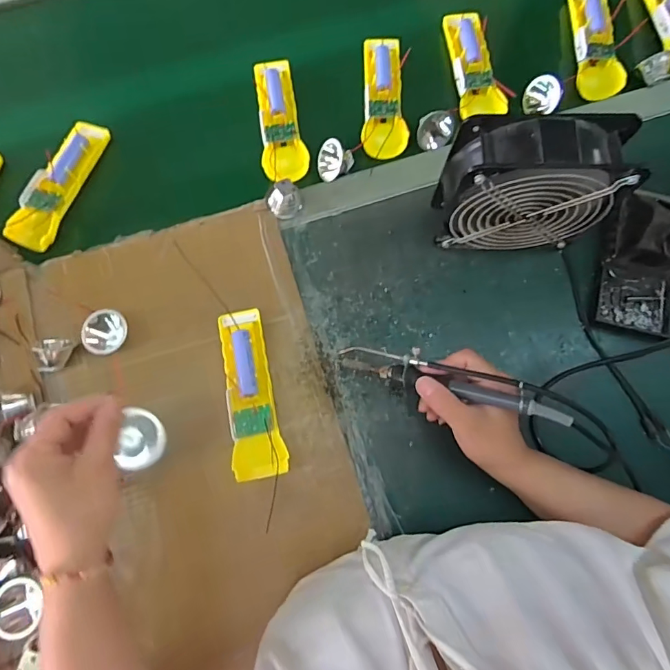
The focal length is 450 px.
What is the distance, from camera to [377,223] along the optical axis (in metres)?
0.502

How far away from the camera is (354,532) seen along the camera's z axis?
16.33 inches

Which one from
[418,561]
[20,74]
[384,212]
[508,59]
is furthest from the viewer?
[508,59]

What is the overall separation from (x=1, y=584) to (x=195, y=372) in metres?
0.230

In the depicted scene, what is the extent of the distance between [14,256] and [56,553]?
12.80 inches

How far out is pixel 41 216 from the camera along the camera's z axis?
19.33 inches

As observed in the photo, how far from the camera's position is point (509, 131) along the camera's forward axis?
1.199 ft

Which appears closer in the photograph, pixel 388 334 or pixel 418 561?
pixel 418 561

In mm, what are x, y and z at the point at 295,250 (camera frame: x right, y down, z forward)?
(-43, -93, 493)

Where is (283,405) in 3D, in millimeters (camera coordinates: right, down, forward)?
(-51, 69, 445)

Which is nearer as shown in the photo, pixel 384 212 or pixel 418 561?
pixel 418 561

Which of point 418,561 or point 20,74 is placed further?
point 20,74

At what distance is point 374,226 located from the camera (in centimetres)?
50.2

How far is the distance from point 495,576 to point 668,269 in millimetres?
363

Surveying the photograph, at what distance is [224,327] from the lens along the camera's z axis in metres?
0.452

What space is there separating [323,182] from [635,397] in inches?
15.02

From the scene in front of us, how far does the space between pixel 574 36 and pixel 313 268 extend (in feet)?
1.348

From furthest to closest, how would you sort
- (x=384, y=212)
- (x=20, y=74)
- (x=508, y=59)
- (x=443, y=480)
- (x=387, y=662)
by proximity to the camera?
(x=508, y=59) > (x=20, y=74) > (x=384, y=212) > (x=443, y=480) > (x=387, y=662)

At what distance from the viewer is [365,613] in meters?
0.289

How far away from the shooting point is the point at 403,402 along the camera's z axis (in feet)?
1.484

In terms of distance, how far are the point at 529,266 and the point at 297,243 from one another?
249 mm

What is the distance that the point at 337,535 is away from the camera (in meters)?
0.414

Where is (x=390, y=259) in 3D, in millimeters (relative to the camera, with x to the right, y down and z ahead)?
(60, -82, 494)
